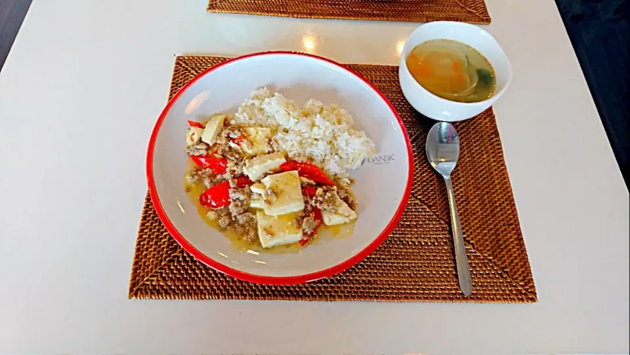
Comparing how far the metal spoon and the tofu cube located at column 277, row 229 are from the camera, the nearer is the tofu cube.
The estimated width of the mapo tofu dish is 19.6 cm.
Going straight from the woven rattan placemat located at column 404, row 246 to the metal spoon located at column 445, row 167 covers 10.4 cm.
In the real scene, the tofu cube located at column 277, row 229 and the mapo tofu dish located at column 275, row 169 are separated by 7.1 cm, point to point.
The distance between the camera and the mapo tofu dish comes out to 50.2 cm.
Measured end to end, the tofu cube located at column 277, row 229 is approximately 4.1 cm.
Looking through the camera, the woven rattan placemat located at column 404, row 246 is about 49.4 cm away.
